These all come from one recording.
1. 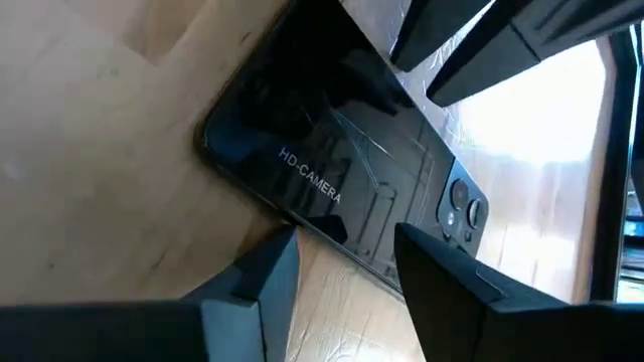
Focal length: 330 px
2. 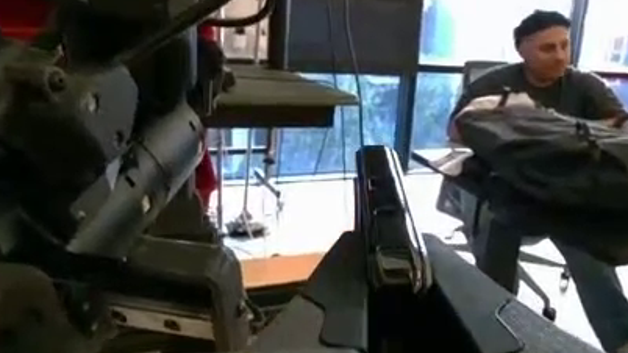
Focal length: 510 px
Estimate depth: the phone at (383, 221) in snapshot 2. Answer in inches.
That's 3.7in.
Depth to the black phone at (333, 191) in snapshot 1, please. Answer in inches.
Roughly 4.5in.
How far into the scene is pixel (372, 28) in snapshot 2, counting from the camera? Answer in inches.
I'd say 137.4in.
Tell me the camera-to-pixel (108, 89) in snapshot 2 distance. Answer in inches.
Somewhere near 7.4in.
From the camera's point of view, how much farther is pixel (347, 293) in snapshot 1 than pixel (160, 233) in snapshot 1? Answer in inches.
1.6in.
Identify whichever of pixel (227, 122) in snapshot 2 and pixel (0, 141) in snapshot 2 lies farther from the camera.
Pixel (227, 122) in snapshot 2, by depth.
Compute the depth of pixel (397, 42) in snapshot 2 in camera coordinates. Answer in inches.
It's 140.8in away.
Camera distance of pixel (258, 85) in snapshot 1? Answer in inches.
The camera is 3.8in from pixel (258, 85) in snapshot 1.
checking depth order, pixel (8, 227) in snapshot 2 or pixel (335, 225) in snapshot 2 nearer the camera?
Pixel (8, 227) in snapshot 2 sits closer.
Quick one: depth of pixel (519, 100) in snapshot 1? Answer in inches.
8.9in.
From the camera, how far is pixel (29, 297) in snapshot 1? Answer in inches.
Estimated at 2.7in.
